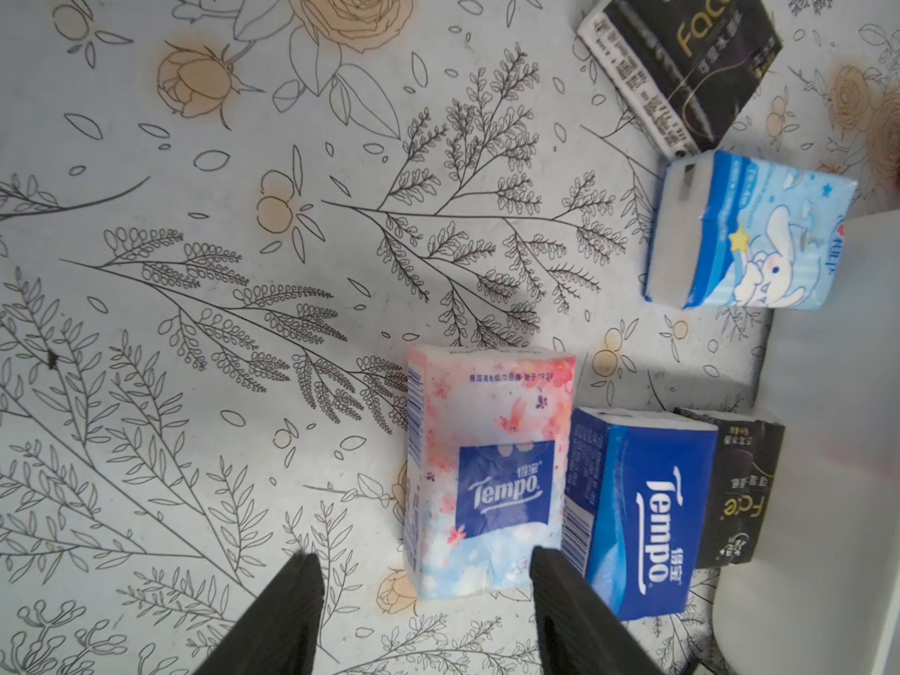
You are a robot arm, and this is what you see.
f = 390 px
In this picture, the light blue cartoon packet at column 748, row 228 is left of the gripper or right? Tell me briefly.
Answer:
Right, I think.
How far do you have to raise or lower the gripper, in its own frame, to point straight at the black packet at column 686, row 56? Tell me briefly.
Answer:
Move 4.4 in up.
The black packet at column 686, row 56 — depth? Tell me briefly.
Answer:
Its depth is about 5.1 in.
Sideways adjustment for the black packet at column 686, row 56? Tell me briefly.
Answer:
About 3.5 in to the right.
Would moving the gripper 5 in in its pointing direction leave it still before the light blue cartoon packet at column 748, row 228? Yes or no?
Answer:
no
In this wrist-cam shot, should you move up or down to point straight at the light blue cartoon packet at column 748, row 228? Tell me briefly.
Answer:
Up from the camera's view.
